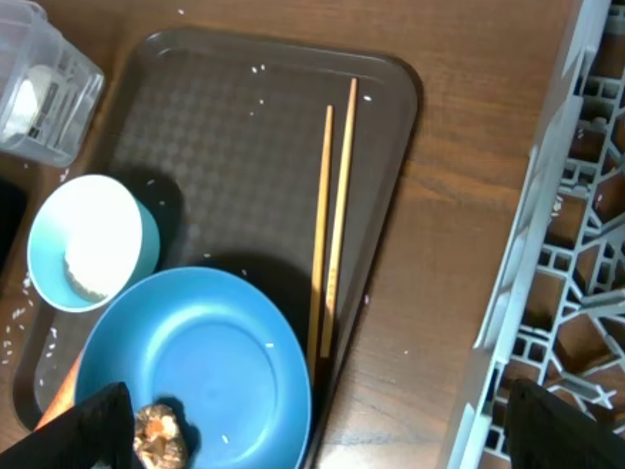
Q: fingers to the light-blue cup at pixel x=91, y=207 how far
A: About 40.8 cm straight-line.
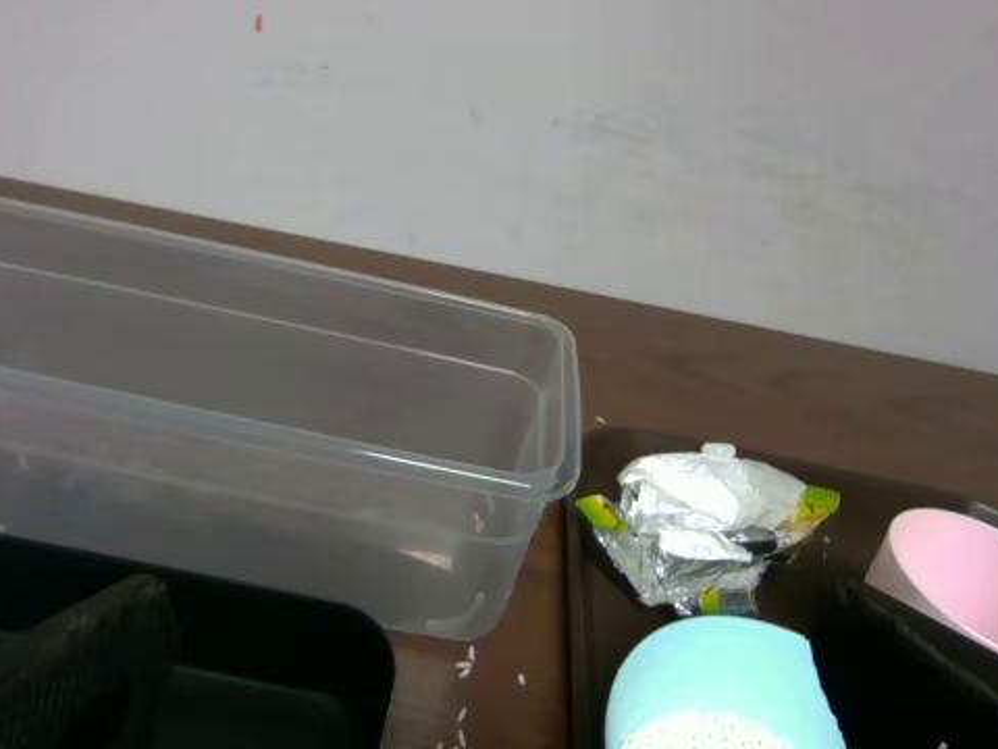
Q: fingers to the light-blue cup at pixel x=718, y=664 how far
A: About 19.5 cm straight-line.
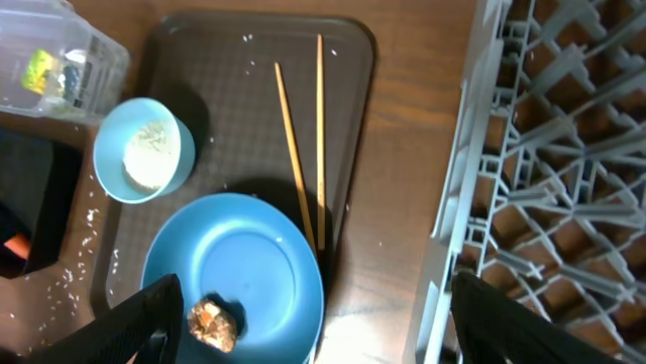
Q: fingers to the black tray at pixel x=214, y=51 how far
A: About 39.2 cm straight-line.
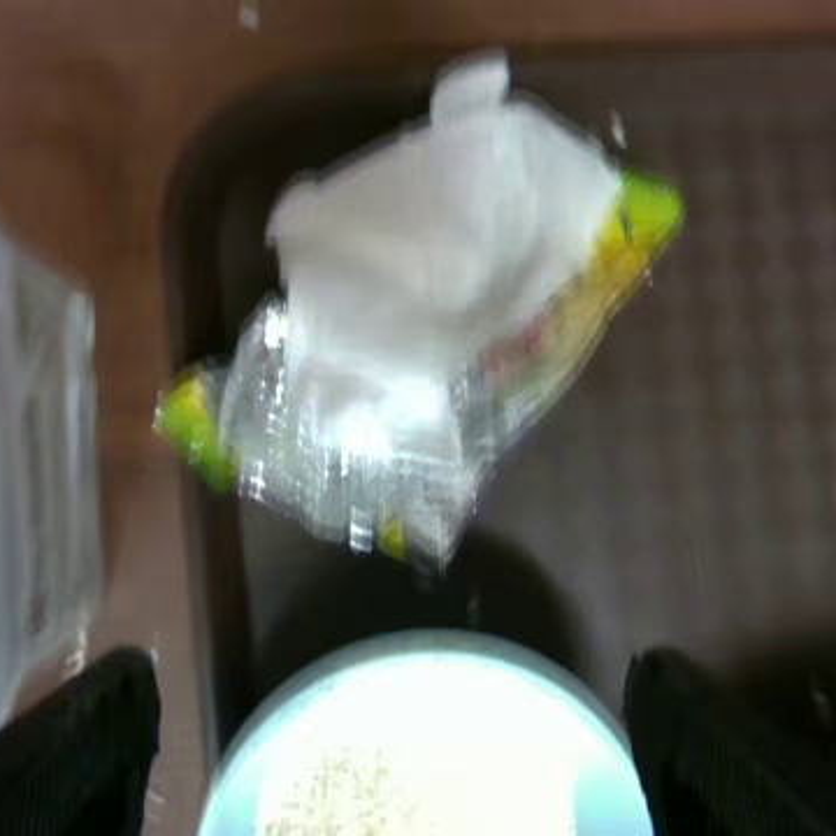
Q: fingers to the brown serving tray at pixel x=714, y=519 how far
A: About 17.8 cm straight-line.
